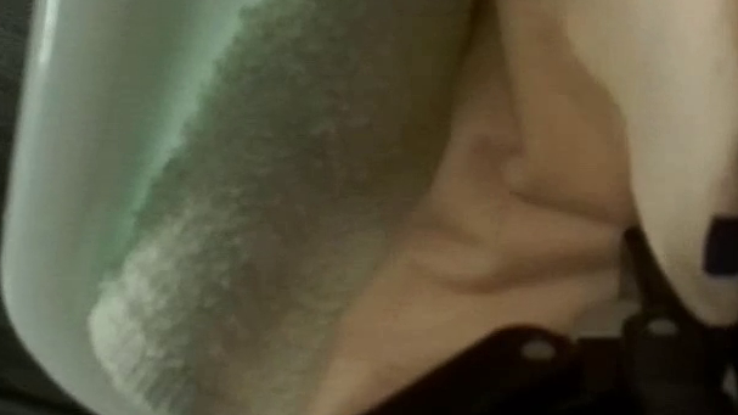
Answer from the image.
Input: Need depth of the spot at <627, 216> from the camera. (in cm) Tell me briefly.
Output: About 15.5 cm.
Input: How far does the spot at <600, 214> lie from the point of view of this shot in cm? Tell me briefly.
Output: That's 15.7 cm.
Input: Depth-wise, the spot at <541, 268> or the spot at <11, 50>: which comes first? Tell me briefly.
Output: The closer one is the spot at <541, 268>.
Input: How far does the spot at <460, 63> lie from the point of view of this shot in cm? Tell me briefly.
Output: It's roughly 17.0 cm from the lens.
Input: Compute the depth of the spot at <238, 185> in camera coordinates. (in cm) Tell me briefly.
Output: Estimated at 14.5 cm.
Input: What's the distance to the spot at <596, 352> from the camera position in cm? Tell me briefly.
Output: Its depth is about 12.6 cm.
Input: Please compute the straight-line distance between the spot at <541, 268> and the spot at <596, 352>. (in cm) Tell me briefly.
Output: Looks like 3.7 cm.
